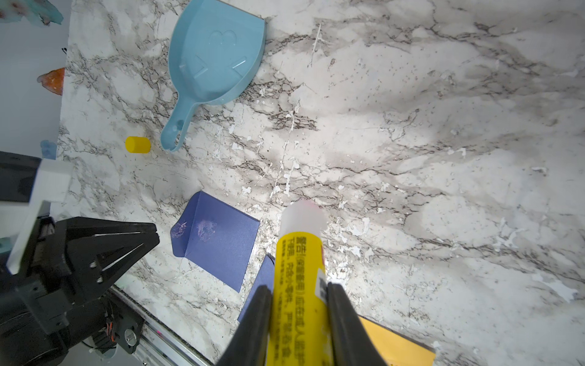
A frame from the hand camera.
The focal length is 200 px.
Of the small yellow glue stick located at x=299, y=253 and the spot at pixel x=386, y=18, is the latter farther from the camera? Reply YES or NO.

YES

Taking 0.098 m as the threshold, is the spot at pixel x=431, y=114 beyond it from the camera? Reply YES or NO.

YES

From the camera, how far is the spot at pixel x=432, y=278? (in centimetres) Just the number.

22.1

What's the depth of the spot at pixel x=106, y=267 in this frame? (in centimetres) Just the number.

20.5

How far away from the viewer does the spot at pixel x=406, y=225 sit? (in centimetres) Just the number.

22.7

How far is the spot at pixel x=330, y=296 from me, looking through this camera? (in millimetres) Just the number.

72

